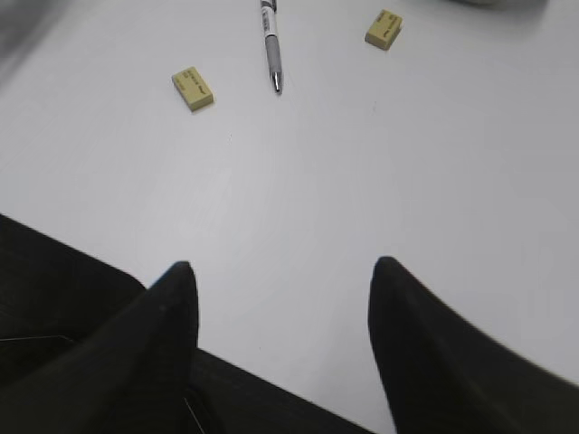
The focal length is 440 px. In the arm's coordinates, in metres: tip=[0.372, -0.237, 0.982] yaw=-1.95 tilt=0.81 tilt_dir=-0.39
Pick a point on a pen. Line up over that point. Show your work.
Pen: at (272, 31)
Spot straight below the gripper: (278, 343)
Gap right in the picture ≈ -0.004 m
Gap up in the picture ≈ 0.260 m
Picture right, in the arm's axes = (cos(yaw), sin(yaw)) = (cos(-1.95), sin(-1.95)) = (-0.370, -0.929)
Picture up, in the arm's axes = (-sin(yaw), cos(yaw)) = (0.929, -0.370)
Move = gap right * picture right + gap up * picture up = -0.004 * (-0.370, -0.929) + 0.260 * (0.929, -0.370) = (0.243, -0.092) m
Target = tip + move = (0.372, -0.237) + (0.243, -0.092) = (0.615, -0.329) m
Length of the move = sqrt(0.243^2 + (-0.092)^2) = 0.260 m
Lined up before moving (within 0.02 m)? 0.260 >= 0.02, so no
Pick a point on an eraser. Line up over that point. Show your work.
Eraser: at (194, 89)
Spot straight below the gripper: (278, 343)
Gap right in the picture ≈ -0.067 m
Gap up in the picture ≈ 0.196 m
Picture right, in the arm's axes = (cos(yaw), sin(yaw)) = (cos(-1.95), sin(-1.95)) = (-0.370, -0.929)
Picture up, in the arm's axes = (-sin(yaw), cos(yaw)) = (0.929, -0.370)
Move = gap right * picture right + gap up * picture up = -0.067 * (-0.370, -0.929) + 0.196 * (0.929, -0.370) = (0.207, -0.010) m
Target = tip + move = (0.372, -0.237) + (0.207, -0.010) = (0.579, -0.247) m
Length of the move = sqrt(0.207^2 + (-0.010)^2) = 0.207 m
Lined up before moving (within 0.02 m)? 0.207 >= 0.02, so no
